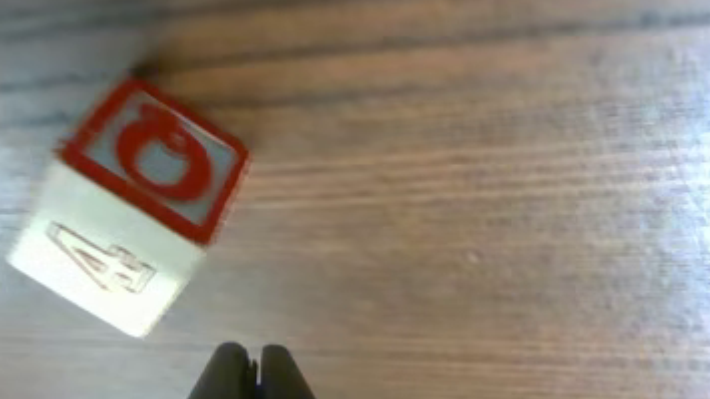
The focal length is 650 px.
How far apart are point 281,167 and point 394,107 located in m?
0.026

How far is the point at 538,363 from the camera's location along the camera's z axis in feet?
0.495

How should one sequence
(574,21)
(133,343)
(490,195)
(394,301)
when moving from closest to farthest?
(574,21)
(490,195)
(394,301)
(133,343)

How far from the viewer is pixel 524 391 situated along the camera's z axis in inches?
6.19

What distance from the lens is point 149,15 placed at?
0.366ft

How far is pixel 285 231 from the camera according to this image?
0.455 ft

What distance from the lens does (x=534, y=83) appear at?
111 millimetres

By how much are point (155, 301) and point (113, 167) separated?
1.00 inches

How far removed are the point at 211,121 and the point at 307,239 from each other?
0.033m

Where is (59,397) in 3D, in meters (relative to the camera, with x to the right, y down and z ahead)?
(-0.090, 0.061, 0.193)

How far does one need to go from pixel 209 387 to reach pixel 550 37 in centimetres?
7.3

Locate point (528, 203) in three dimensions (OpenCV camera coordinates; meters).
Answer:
(0.031, 0.000, 0.126)

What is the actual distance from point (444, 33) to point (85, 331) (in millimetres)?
125

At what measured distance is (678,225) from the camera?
124 millimetres

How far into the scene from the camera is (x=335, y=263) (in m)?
0.142

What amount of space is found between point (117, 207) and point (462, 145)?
6.1 cm

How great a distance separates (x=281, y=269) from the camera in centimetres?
14.5

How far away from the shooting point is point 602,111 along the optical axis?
0.113 metres

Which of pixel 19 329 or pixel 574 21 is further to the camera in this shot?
pixel 19 329

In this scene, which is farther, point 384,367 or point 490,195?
point 384,367

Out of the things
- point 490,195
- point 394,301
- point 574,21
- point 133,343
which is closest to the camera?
point 574,21

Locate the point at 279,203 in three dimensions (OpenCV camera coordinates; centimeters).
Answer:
(-1.6, 0.1, 13.4)

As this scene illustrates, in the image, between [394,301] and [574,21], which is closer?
[574,21]
